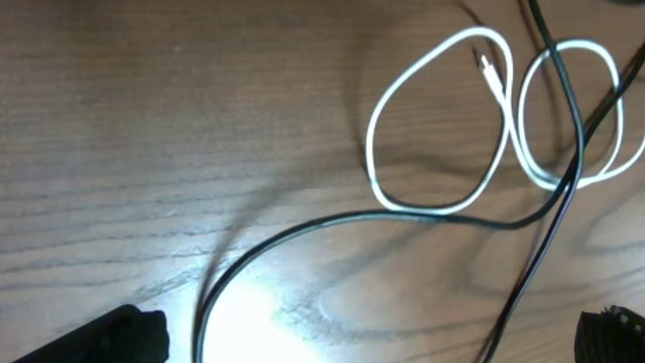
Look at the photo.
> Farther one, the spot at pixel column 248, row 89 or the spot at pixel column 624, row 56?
The spot at pixel column 624, row 56
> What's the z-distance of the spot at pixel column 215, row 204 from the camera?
22 centimeters
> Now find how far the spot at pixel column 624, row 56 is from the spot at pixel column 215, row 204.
27 centimeters
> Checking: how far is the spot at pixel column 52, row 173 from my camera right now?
20 centimeters
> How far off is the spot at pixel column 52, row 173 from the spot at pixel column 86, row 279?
5 centimeters
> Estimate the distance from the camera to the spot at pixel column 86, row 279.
21 centimeters
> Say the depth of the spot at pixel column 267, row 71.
22 centimeters
